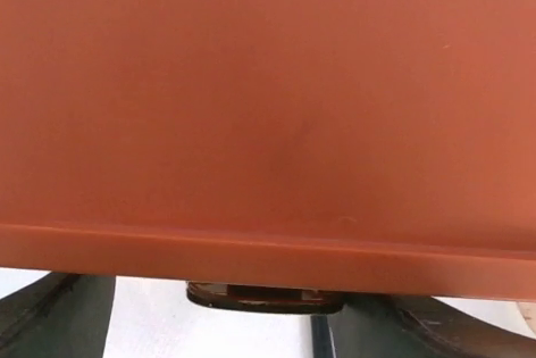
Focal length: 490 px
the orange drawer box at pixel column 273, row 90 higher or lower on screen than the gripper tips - higher
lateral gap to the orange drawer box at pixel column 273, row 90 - 1 centimetre right
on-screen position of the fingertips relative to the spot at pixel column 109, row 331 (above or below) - above
